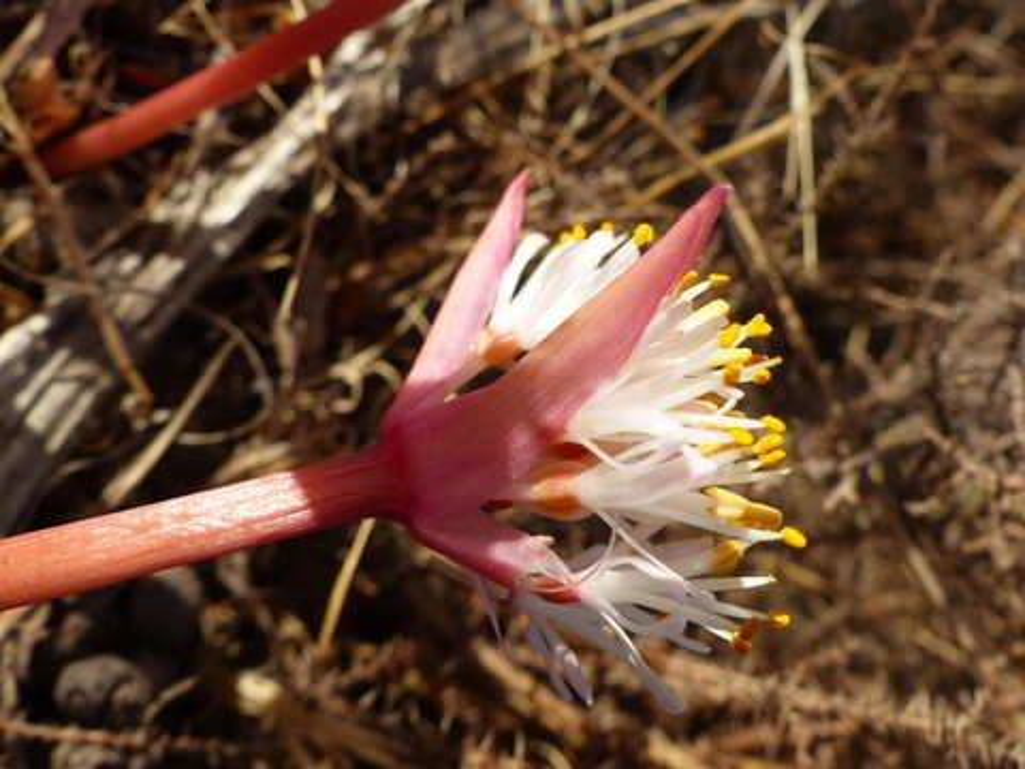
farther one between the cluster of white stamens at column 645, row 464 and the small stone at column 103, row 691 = small stone
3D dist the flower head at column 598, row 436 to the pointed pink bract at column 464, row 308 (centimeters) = 1.5
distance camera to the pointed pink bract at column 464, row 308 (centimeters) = 13.1
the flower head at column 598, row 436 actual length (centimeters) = 3.7
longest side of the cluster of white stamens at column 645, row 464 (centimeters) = 3.3
